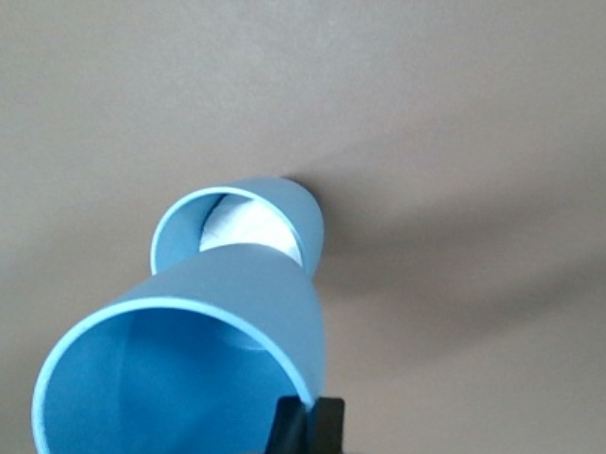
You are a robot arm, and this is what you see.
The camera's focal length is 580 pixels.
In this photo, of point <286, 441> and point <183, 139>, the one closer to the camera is point <286, 441>.
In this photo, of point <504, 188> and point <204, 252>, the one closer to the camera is point <204, 252>.
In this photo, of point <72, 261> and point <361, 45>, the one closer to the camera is point <361, 45>.
